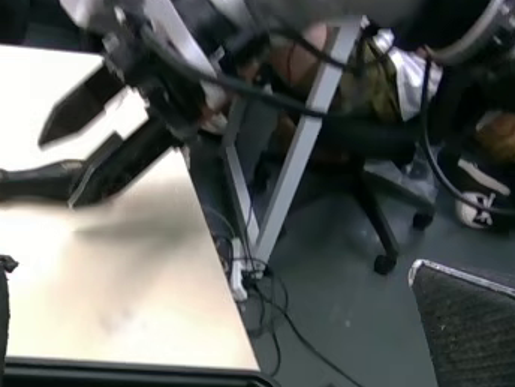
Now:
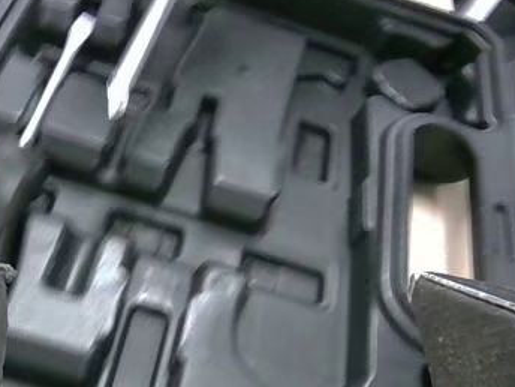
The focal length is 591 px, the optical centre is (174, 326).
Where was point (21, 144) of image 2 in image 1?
out of view
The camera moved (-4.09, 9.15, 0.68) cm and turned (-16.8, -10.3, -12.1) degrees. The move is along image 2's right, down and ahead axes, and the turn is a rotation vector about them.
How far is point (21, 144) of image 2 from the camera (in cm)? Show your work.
In image 1: out of view, so can't triangulate
Estimated depth ≈ 18.0 cm
